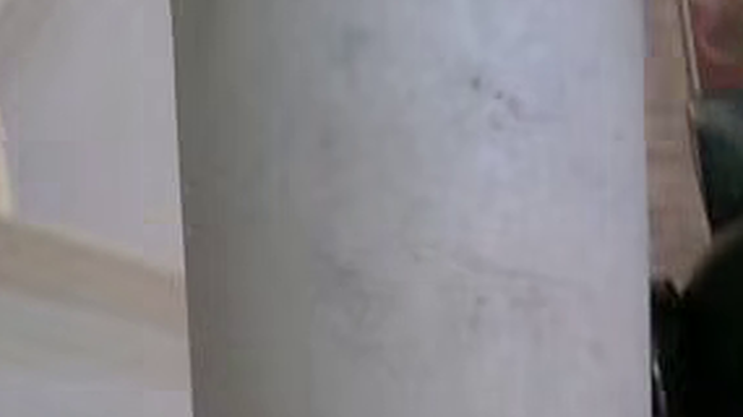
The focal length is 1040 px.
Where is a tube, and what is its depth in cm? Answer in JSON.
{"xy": [405, 324], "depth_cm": 5.8}
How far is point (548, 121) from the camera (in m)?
0.059
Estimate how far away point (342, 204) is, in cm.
5.9
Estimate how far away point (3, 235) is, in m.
0.187
